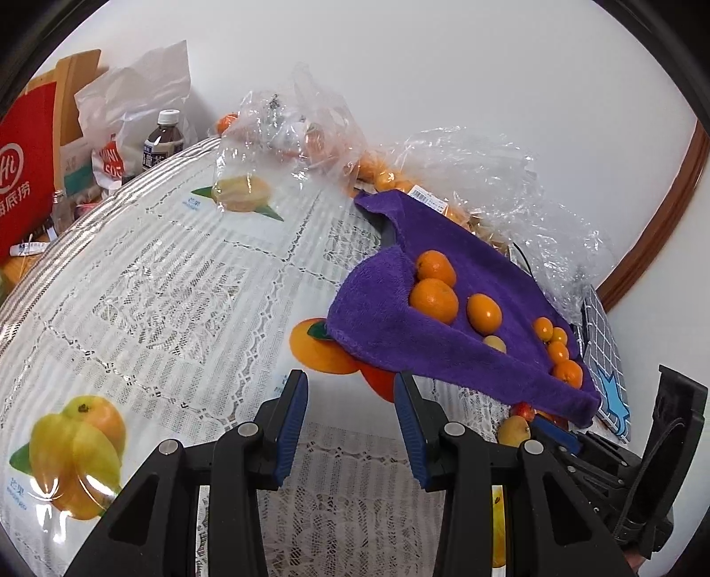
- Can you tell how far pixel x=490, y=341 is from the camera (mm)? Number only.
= 211
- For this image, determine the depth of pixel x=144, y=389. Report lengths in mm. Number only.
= 97
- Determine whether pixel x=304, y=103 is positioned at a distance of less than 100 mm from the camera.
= No
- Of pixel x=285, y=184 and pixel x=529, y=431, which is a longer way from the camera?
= pixel x=285, y=184
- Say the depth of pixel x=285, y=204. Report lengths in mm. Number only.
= 247
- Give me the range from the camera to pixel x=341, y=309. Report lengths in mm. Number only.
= 164
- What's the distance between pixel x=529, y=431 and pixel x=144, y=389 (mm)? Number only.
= 249
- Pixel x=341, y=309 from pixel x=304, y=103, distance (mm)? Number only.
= 271
